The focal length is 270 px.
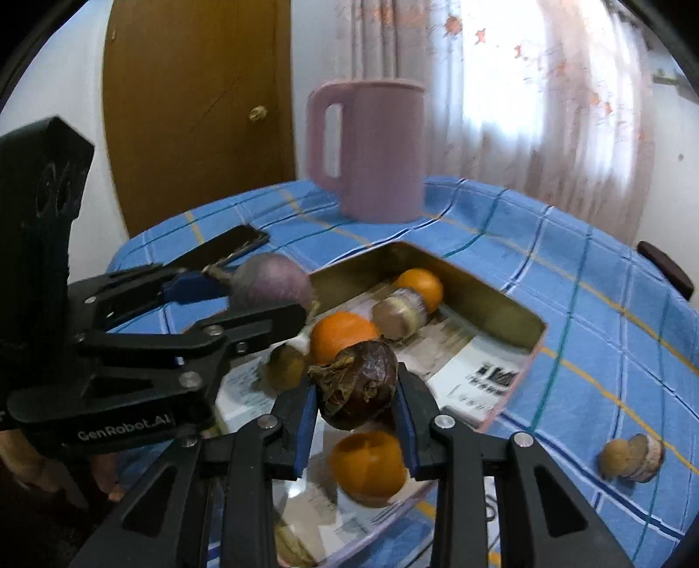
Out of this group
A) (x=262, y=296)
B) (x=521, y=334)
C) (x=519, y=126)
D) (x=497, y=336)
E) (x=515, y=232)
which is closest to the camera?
(x=262, y=296)

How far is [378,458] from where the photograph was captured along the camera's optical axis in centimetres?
10.1

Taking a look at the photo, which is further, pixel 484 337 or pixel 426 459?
pixel 484 337

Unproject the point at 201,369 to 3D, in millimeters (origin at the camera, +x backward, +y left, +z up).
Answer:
(-76, 49, -22)

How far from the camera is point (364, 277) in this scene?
0.753 feet

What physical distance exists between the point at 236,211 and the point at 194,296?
0.286m

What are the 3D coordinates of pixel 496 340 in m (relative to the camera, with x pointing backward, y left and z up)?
(-0.187, -0.113, -0.031)

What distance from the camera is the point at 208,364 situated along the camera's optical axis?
0.079 meters

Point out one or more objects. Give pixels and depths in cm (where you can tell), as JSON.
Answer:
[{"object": "wrinkled dark brown fruit", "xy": [358, 385], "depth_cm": 9.2}, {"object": "small brown fruit", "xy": [625, 455]}, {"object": "tray", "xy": [480, 288], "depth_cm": 18.2}, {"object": "purple fruit", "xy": [273, 282], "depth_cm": 12.3}]

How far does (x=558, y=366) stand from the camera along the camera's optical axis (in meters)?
0.165

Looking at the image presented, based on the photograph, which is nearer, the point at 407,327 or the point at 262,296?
the point at 262,296

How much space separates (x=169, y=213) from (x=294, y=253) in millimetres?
903

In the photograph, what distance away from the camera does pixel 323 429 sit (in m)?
0.142

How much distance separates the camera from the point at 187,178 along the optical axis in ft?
2.636

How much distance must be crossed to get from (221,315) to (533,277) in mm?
316

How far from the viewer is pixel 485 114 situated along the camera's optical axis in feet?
2.681

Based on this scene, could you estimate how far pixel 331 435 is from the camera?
13.9cm

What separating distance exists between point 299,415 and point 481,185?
1.450ft
